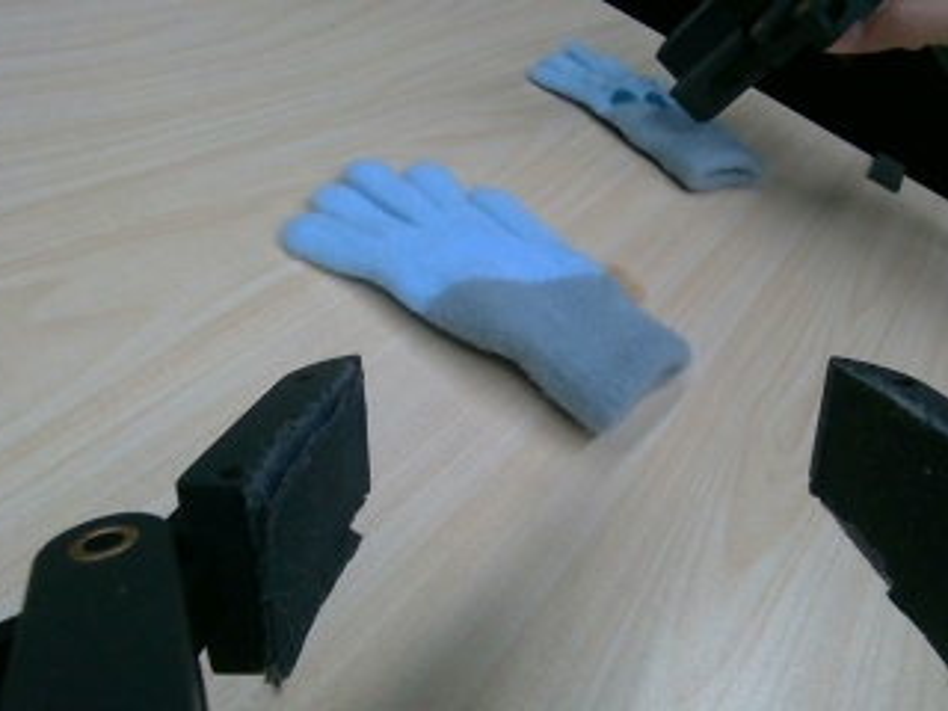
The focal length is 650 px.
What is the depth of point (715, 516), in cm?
18.6
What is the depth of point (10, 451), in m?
0.140
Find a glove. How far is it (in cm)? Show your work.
Location: (445, 244)
Opposite edges: (333, 184), (664, 380)
Size in the image = √((664 - 333)² + (380 - 184)²) = 385 px
Physical size ≈ 13.3 cm
Distance = focal length × physical size / size in the image = 650 × 13.3 / 385 = 22.5 cm
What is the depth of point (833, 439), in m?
0.093
